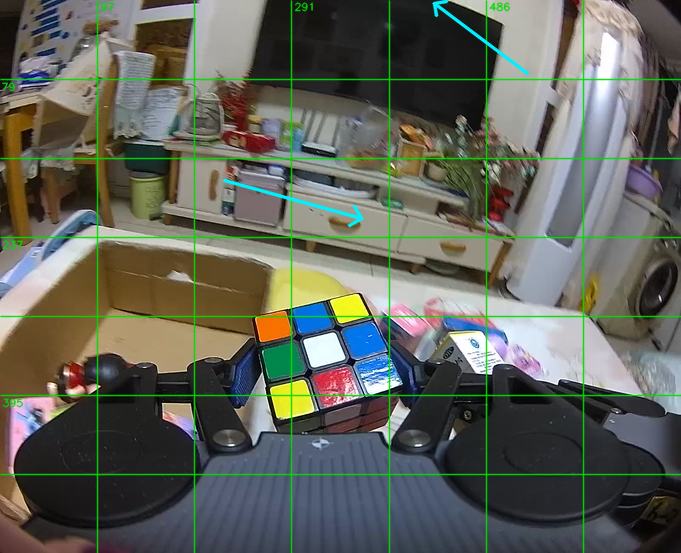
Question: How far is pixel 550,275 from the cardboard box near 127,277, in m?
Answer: 1.66m

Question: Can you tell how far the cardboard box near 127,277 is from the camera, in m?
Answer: 0.32m

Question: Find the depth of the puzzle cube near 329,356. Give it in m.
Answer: 0.12m

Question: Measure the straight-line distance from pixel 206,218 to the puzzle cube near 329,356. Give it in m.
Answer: 1.41m

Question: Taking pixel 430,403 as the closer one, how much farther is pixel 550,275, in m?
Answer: 1.22m

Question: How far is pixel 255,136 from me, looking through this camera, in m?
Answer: 1.20m

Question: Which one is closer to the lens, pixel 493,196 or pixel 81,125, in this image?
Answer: Pixel 81,125

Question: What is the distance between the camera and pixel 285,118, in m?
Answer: 1.44m

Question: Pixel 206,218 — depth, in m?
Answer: 1.39m

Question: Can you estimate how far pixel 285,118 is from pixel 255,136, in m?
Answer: 0.33m

